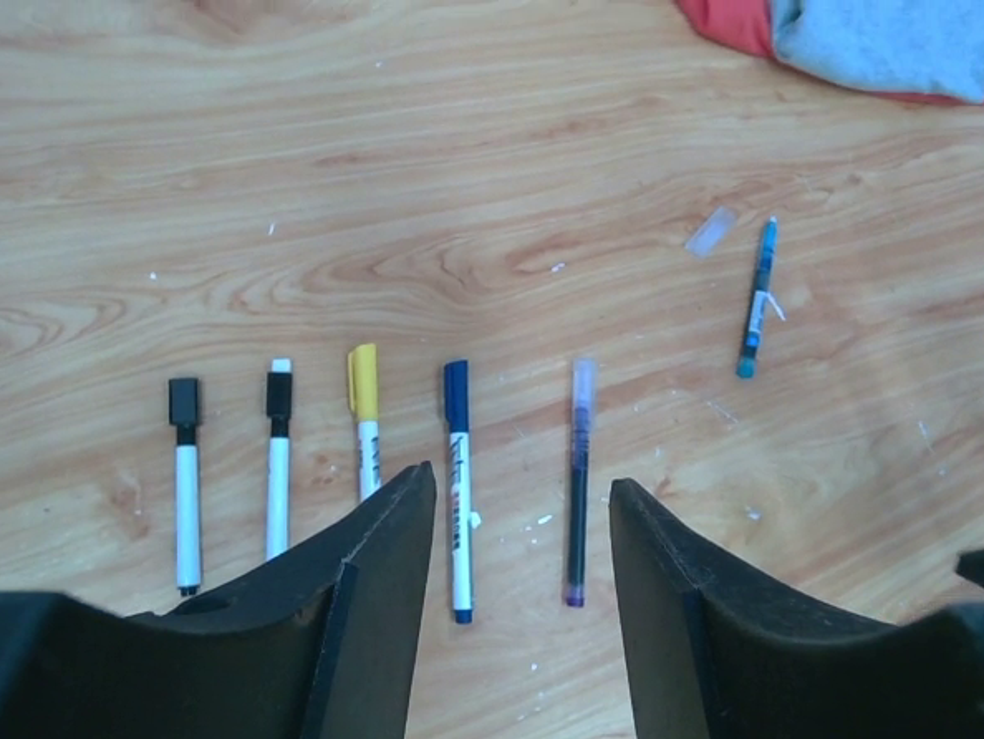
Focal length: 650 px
Turn this picture upside down. Is the blue-capped pen at [761, 297] then on the left or right of the white pen at [277, 385]? Return JSON. Answer: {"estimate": "left"}
A mislabeled point sits on the yellow-ended pen at [363, 376] although it was supposed to mark the blue-capped pen at [761, 297]. Is the mistake an offset to the right or left? Return JSON. Answer: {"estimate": "left"}
On which side of the yellow-ended pen at [363, 376], right or left as the camera sees it, should a brace go so it doesn't tip when the gripper pushes it sideways? Return JSON. Answer: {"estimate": "left"}
Seen from the camera, does reaching the white pen at [277, 385] from its left put the hand between the blue cap at [454, 371] and the white pen at [277, 385]? Return JSON. Answer: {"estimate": "no"}
